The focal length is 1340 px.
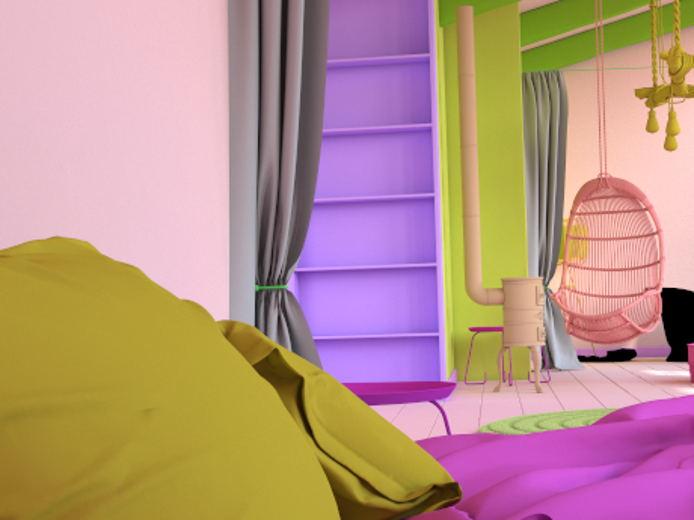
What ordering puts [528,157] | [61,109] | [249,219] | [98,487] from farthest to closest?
1. [528,157]
2. [249,219]
3. [61,109]
4. [98,487]

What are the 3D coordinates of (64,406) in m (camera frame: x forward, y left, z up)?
(1.37, 0.29, -0.15)

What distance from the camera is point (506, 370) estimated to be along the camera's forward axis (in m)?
11.2

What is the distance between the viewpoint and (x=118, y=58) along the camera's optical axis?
10.4 ft

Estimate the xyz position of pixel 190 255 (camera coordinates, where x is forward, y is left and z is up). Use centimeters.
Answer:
(385, 45, 1)

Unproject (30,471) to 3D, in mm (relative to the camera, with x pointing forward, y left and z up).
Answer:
(1335, 320, -214)

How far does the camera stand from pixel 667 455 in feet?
7.68

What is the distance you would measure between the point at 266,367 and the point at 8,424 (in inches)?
30.6

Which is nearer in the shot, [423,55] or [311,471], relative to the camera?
[311,471]

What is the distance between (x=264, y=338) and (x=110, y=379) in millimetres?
619

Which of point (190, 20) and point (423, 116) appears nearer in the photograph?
point (190, 20)

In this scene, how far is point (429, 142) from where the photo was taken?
367 inches

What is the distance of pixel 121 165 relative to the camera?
10.3 feet

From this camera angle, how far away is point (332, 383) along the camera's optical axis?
2191 millimetres

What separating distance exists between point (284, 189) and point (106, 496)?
10.5 feet

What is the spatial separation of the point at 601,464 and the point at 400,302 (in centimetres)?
683

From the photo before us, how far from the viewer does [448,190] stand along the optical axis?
1125cm

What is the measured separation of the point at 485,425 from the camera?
22.4 ft

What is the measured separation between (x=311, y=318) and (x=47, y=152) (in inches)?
267

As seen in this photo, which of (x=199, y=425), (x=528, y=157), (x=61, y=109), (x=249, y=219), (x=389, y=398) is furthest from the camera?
(x=528, y=157)

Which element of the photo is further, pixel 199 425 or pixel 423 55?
pixel 423 55

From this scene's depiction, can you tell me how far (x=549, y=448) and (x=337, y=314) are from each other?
6.90 metres

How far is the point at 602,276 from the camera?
1431 cm
